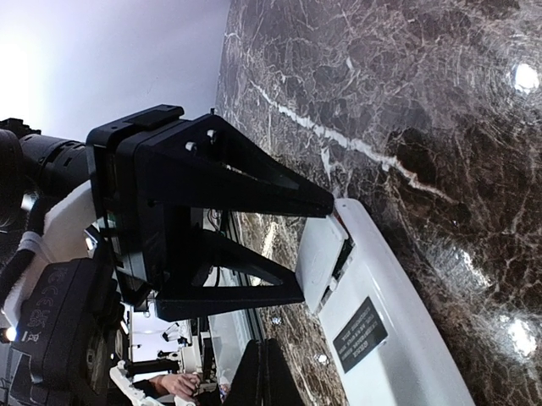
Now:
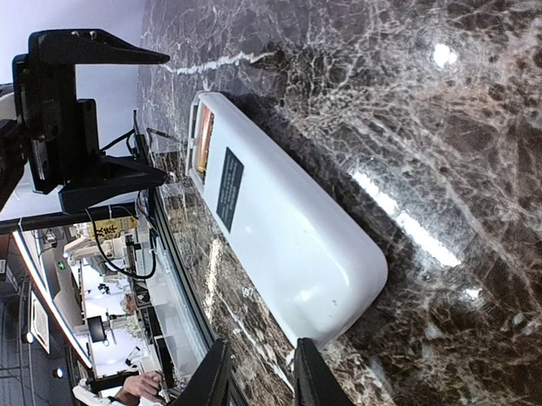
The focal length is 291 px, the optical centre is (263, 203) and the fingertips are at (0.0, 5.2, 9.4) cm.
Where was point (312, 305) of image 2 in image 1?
out of view
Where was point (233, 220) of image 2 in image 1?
[354, 367]
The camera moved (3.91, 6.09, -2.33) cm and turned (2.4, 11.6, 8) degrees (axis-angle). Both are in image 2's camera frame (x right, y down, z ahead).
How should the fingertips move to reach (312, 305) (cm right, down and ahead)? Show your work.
Match in image 1: out of view, so can't triangulate
Estimated depth ≈ 8.7 cm
Right of the camera ≈ 1.5 cm
Down from the camera ≈ 3.2 cm
Offset = (right, down, depth) - fingertips = (1.5, 3.2, 8.7) - (0.0, 5.2, 9.4) = (1.5, -2.0, -0.7) cm
Would closing now pinch that exact spot? no
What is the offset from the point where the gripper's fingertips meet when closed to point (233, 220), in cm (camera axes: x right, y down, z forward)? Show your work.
Match in image 1: (354, 367)
Lens distortion: too large to triangulate
Estimated depth ≈ 12.8 cm
Right of the camera = (x - centre x) × depth / focal length = (233 - 263) × 12.8 / 291 = -1.3 cm
Down from the camera = (y - centre y) × depth / focal length = (220 - 203) × 12.8 / 291 = 0.7 cm
Offset = (right, down, depth) - fingertips = (-1.3, 0.7, 12.8) - (0.0, 5.2, 9.4) = (-1.3, -4.5, 3.4) cm
Would closing now pinch that exact spot? no
